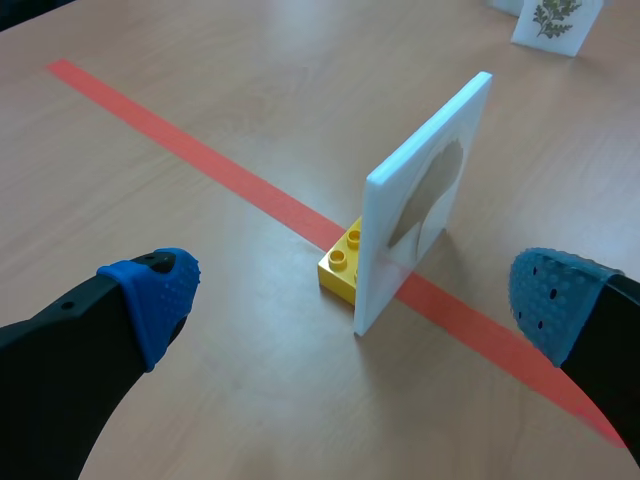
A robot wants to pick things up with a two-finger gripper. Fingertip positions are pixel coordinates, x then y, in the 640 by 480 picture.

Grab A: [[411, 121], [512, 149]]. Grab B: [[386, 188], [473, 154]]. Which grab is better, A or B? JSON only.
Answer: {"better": "A", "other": "finger_hits_object"}

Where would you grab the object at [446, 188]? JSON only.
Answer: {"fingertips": [[394, 143], [473, 200]]}

